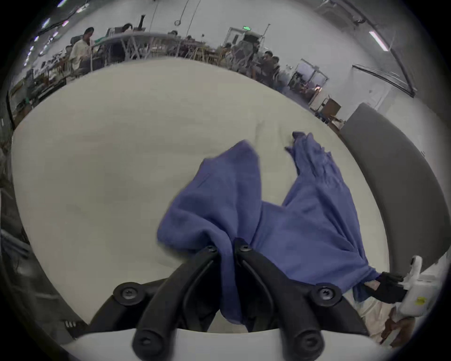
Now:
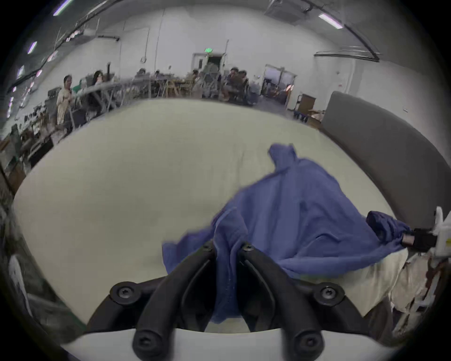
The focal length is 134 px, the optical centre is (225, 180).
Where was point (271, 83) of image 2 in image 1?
[301, 78]
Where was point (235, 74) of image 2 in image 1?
[268, 58]
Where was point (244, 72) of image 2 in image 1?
[277, 59]
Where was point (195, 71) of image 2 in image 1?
[228, 44]
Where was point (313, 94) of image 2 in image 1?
[339, 102]
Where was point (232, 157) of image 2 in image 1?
[255, 121]
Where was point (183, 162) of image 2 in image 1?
[202, 109]
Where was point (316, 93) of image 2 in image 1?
[343, 102]
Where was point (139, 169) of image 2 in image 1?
[153, 104]
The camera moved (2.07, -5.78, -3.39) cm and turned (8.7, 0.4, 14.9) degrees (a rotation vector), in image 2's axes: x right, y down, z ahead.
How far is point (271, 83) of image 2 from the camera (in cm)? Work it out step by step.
Match in image 1: (301, 78)
Lens distortion: too large to triangulate
Depth ≈ 534.4 cm
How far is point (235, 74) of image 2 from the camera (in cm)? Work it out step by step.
Match in image 1: (268, 58)
Lens distortion: too large to triangulate
Depth ≈ 315.4 cm
